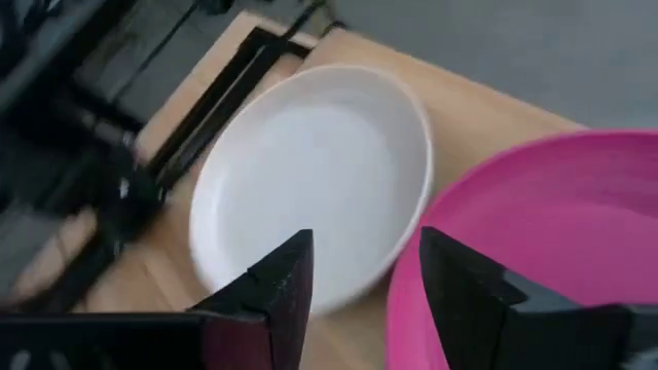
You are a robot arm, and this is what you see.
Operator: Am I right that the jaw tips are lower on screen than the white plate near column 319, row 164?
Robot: Yes.
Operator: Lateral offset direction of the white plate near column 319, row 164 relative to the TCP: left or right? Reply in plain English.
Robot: From what I can see, left.
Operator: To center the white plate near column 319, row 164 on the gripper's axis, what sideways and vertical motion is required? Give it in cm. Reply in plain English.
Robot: The gripper should go 2 centimeters left and 2 centimeters down.
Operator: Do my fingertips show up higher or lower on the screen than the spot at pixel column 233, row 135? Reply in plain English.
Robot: The fingertips are lower in the photo.
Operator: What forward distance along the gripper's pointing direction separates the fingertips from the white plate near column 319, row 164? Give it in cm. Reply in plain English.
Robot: 15 centimeters forward.
